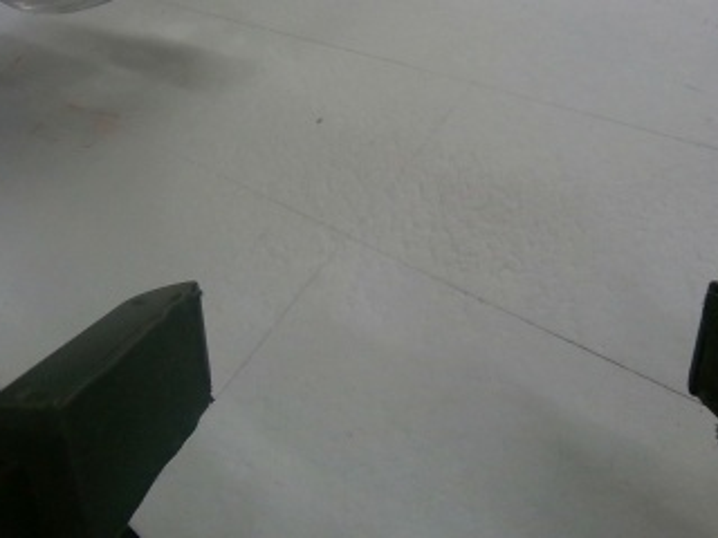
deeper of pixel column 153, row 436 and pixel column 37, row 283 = Pixel column 37, row 283
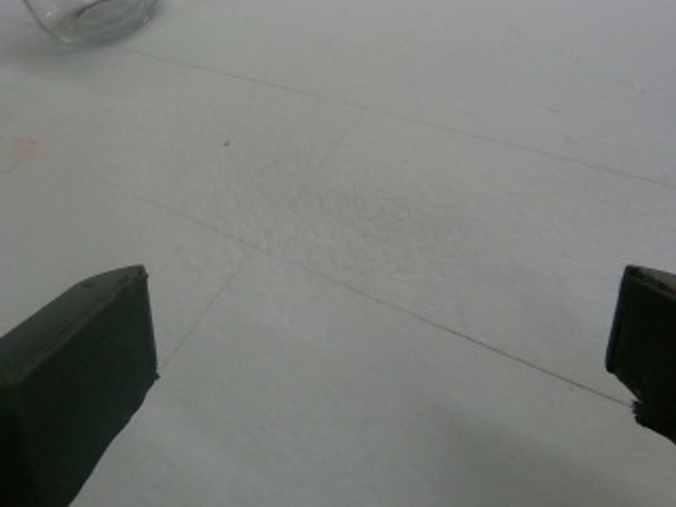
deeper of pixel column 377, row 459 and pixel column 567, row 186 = Pixel column 567, row 186
